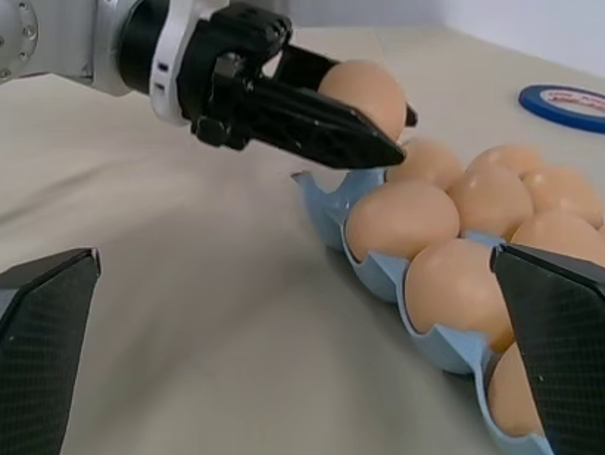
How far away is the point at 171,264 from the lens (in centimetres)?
27.4

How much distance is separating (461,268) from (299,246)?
0.341 ft

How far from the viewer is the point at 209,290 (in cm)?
26.0

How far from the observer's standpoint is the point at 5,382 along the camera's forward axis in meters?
0.066

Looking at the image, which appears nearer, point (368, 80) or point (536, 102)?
point (368, 80)

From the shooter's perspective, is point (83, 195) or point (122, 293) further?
point (83, 195)

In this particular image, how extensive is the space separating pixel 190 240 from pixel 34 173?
4.72 inches

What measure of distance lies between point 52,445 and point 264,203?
0.260m

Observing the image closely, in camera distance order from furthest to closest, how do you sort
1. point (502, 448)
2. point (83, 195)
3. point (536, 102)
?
point (536, 102)
point (83, 195)
point (502, 448)

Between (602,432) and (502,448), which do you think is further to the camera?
(502,448)

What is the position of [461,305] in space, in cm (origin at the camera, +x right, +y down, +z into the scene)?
(5.6, 2.7, 20.9)

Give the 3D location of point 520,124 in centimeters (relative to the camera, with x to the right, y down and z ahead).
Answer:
(19.8, -9.4, 54.1)

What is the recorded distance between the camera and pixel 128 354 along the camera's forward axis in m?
0.220

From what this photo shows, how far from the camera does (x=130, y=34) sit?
26.3 cm

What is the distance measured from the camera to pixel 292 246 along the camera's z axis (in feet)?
0.985

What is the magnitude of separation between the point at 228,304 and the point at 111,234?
7.9 cm

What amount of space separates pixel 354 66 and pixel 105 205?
0.498 ft

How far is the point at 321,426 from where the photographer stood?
0.665 feet

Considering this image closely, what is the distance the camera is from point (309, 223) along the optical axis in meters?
0.322

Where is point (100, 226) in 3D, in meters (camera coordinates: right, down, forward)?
(-0.104, -0.001, 0.297)

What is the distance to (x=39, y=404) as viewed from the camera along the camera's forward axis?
2.95 inches

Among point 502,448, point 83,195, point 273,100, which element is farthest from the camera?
point 83,195

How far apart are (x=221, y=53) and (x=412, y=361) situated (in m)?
0.151
